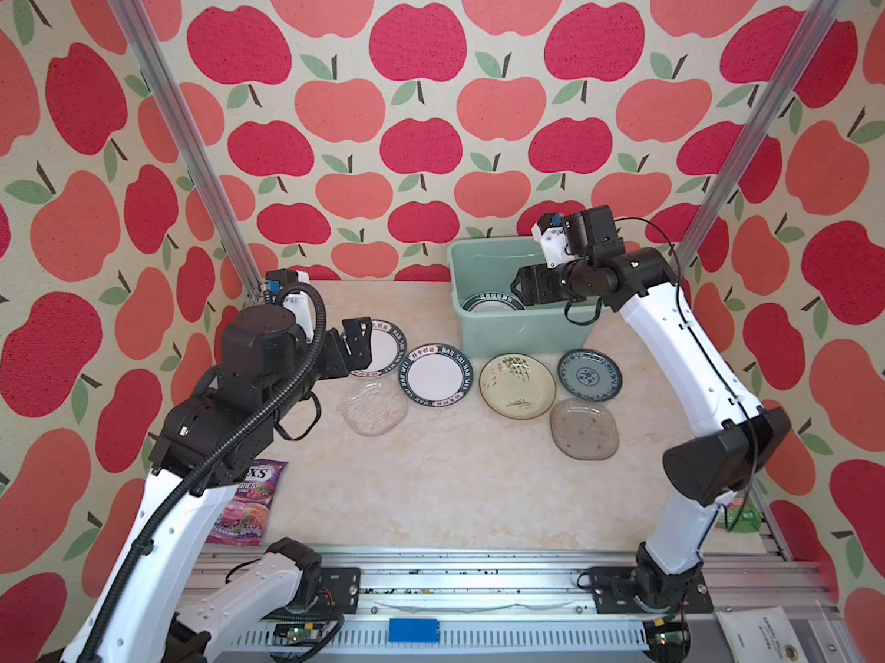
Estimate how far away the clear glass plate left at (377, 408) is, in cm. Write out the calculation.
Real size: about 15.3 cm
Edge pixels: (353, 432), (401, 384)
Size in pixels = sqrt((401 - 353)^2 + (432 - 384)^2) = 68 px
Focal length: about 430 px
Distance = focal length * real size / size in pixels = 430 * 15.3 / 68 = 96.8 cm
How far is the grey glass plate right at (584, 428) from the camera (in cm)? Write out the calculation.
Real size: about 14.1 cm
Edge pixels: (584, 398), (584, 458)
Size in pixels = 458 - 398 = 60 px
Distance = focal length * real size / size in pixels = 430 * 14.1 / 60 = 101.0 cm
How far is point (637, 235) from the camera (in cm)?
115.1
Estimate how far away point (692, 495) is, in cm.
51.3
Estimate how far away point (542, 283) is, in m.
0.705
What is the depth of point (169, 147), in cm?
90.8
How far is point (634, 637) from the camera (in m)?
0.717
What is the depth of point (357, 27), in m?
0.807
